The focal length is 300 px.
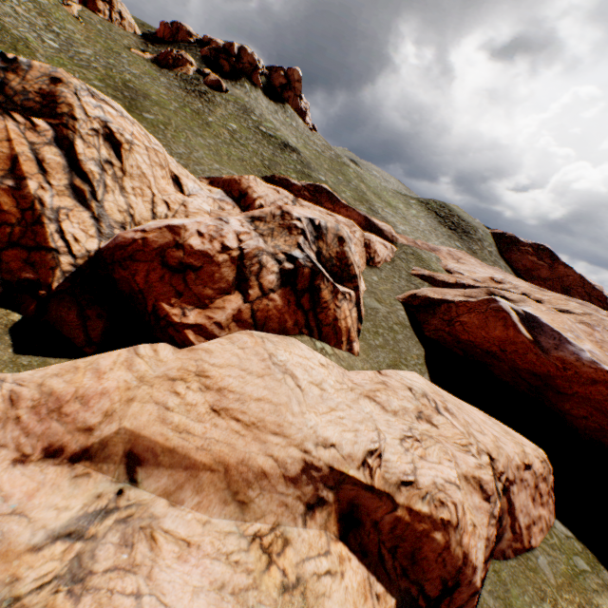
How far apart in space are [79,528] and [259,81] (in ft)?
223

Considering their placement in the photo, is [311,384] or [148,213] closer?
[311,384]

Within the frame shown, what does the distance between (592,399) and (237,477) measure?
2457 cm

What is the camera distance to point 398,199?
60031 mm

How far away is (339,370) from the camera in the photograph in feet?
49.7

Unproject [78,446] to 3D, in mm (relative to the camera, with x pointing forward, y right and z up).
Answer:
(8789, -6523, -4106)

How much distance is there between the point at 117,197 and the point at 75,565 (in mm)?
15549

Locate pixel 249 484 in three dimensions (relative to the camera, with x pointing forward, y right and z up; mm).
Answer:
(9266, -1665, -5516)

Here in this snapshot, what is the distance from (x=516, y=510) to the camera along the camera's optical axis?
13.9 metres

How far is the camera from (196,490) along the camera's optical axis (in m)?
8.91

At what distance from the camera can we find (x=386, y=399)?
13.7m

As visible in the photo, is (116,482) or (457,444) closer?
(116,482)

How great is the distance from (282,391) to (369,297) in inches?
655

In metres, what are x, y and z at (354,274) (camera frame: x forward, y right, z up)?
(20.20, 3.38, 1.99)

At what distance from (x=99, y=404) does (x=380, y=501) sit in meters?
9.32

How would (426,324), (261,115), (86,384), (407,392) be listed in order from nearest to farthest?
(86,384)
(407,392)
(426,324)
(261,115)

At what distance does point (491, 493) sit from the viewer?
38.8 ft

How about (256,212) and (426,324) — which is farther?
(426,324)

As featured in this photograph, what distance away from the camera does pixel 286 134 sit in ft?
170

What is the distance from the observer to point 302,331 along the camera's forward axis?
1648 cm

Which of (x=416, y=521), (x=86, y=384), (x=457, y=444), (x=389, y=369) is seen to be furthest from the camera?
(x=389, y=369)

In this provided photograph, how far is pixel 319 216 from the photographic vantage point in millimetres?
20922

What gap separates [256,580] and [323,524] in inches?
102
